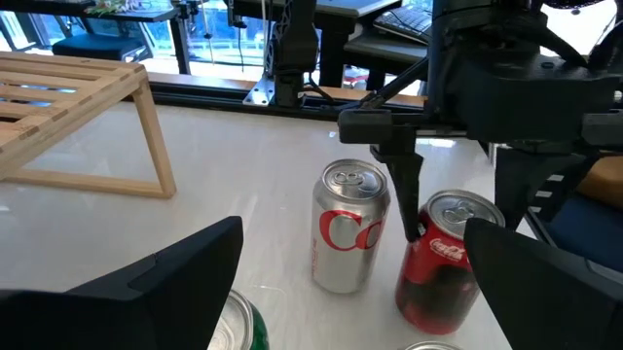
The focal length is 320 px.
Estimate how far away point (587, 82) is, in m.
0.144
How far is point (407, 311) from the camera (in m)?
0.282
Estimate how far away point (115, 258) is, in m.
0.328
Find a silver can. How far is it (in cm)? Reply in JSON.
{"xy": [349, 228], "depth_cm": 24.9}
